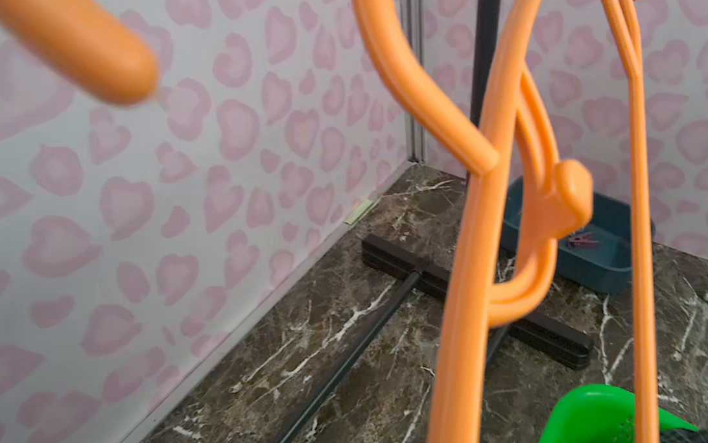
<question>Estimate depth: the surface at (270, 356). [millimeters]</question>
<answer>634 mm</answer>
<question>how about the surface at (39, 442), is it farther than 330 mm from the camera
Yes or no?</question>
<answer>Yes</answer>
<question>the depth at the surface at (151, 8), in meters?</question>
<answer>0.492 m</answer>
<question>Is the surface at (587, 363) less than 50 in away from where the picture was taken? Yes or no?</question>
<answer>Yes</answer>
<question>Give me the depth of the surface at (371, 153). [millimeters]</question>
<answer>868 mm</answer>
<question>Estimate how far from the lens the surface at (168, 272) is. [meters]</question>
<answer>0.588 m</answer>
